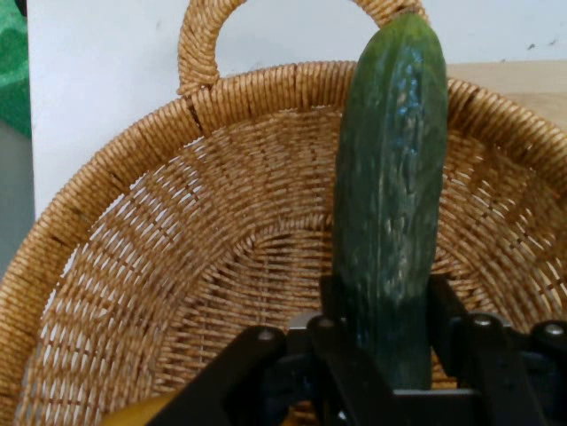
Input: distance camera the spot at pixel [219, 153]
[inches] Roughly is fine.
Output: 10 in
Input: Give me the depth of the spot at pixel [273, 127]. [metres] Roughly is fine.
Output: 0.25 m
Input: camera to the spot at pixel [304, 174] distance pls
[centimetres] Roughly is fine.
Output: 27 cm
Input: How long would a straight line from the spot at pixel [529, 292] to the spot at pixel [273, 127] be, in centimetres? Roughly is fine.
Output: 13 cm
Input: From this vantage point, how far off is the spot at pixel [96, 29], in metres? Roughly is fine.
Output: 0.41 m
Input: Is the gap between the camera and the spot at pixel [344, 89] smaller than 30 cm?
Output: yes
